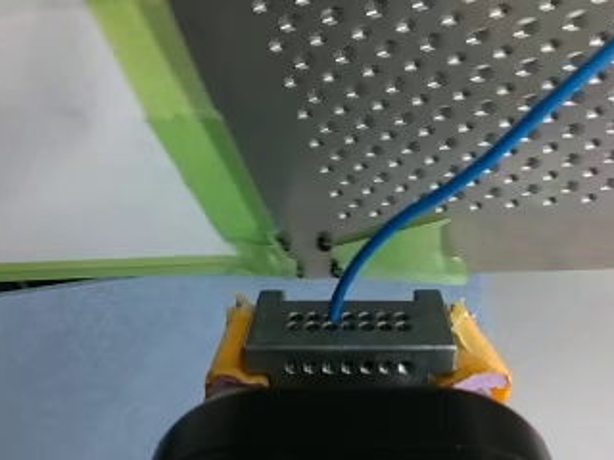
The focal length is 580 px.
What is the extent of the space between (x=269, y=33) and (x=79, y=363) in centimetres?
37.3

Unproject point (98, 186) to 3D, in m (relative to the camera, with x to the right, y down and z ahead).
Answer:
(-0.137, -0.028, 0.390)

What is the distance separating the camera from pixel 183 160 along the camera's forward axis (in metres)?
0.352

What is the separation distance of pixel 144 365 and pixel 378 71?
0.354 meters

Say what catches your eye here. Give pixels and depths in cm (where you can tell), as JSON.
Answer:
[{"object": "grey holed block", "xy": [352, 332]}, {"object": "blue cable", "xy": [505, 146]}, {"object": "perforated table", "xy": [361, 94], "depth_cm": 29.3}]

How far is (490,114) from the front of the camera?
0.286m

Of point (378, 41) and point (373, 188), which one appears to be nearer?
point (378, 41)

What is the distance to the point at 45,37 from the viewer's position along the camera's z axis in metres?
0.301

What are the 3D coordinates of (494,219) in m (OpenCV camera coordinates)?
(0.113, -0.006, 0.344)

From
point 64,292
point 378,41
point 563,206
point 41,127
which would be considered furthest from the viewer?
point 64,292

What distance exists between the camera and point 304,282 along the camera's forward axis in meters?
0.436

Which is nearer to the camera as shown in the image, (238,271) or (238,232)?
(238,232)

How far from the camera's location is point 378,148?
32.2 cm

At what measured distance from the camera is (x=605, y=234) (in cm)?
33.8

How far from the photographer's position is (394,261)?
0.376 m

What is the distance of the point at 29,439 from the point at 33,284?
0.527ft

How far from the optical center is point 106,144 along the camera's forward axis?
355 mm

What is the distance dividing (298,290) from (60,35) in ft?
0.769
